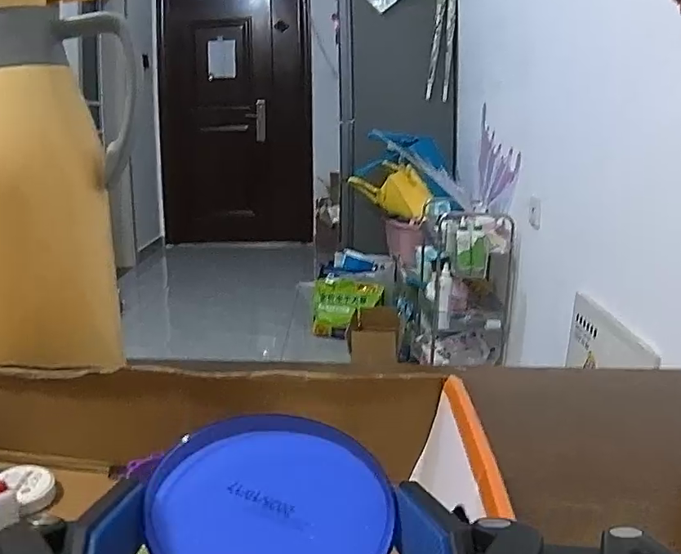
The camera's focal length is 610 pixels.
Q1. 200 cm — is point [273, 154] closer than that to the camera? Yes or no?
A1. No

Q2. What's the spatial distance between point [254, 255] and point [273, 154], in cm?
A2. 77.9

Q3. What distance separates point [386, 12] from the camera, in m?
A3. 2.736

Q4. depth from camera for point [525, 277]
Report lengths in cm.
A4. 181.9

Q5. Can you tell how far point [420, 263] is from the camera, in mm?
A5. 2319

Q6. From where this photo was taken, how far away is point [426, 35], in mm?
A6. 2763

